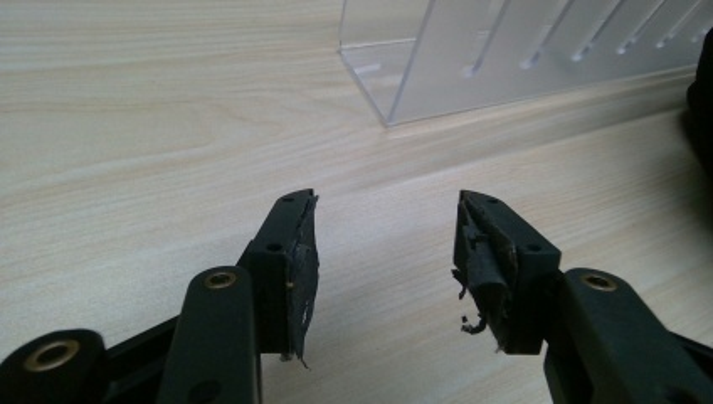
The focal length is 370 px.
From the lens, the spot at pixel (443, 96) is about 190 millimeters away.
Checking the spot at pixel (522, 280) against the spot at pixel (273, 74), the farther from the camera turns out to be the spot at pixel (273, 74).
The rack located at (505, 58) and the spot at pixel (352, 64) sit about 84 millimeters from each other.
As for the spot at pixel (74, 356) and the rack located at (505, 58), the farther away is the rack located at (505, 58).
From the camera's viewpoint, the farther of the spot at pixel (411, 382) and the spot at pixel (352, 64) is the spot at pixel (352, 64).
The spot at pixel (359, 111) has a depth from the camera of 195 millimeters.
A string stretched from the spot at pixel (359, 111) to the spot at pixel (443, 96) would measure 45 millimeters.
